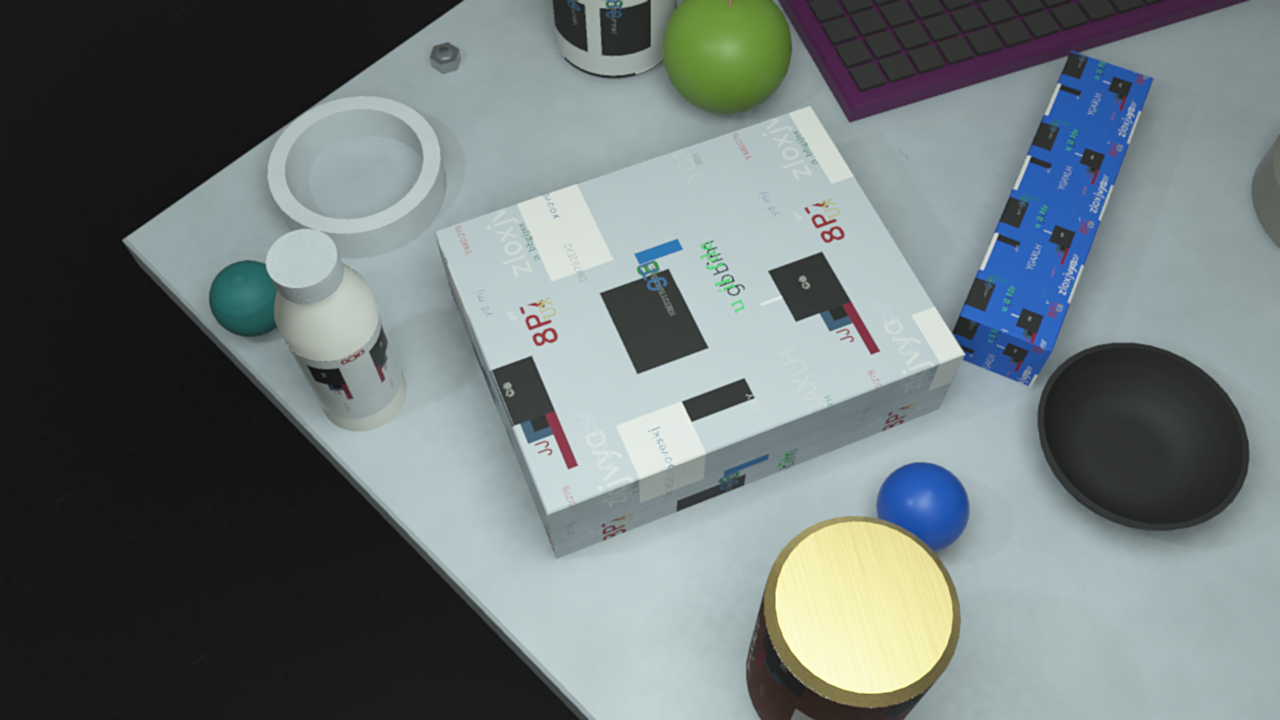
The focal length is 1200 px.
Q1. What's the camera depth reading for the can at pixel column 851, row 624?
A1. 448 mm

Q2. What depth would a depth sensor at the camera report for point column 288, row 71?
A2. 1787 mm

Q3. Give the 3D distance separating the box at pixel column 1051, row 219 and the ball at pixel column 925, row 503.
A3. 178 mm

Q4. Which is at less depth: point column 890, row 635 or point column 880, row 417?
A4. point column 890, row 635

